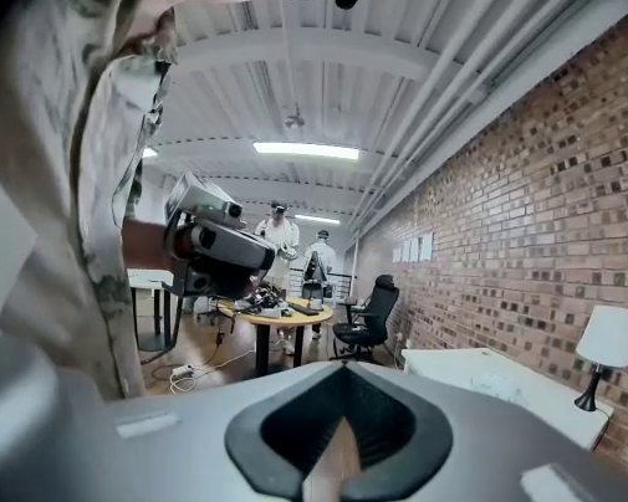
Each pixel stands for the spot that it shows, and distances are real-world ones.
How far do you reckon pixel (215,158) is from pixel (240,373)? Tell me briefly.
From pixel (215,158) to pixel (240,373) it is 3.09 meters.
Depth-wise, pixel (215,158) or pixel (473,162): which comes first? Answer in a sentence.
When pixel (215,158) and pixel (473,162) are compared by distance to the camera, the closer is pixel (473,162).
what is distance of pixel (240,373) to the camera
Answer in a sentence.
The estimated depth of pixel (240,373) from the camera is 1.54 meters.
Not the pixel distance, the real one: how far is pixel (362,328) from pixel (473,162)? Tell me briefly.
From pixel (362,328) to pixel (473,162) it is 1.94 meters.
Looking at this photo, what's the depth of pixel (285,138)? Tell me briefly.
The camera sees pixel (285,138) at a depth of 2.65 meters.
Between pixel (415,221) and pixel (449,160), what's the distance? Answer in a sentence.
In the real scene, pixel (415,221) and pixel (449,160) are separated by 0.82 meters, point to point.
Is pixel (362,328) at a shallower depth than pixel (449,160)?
nope
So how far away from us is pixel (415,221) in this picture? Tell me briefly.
The depth of pixel (415,221) is 2.06 meters.
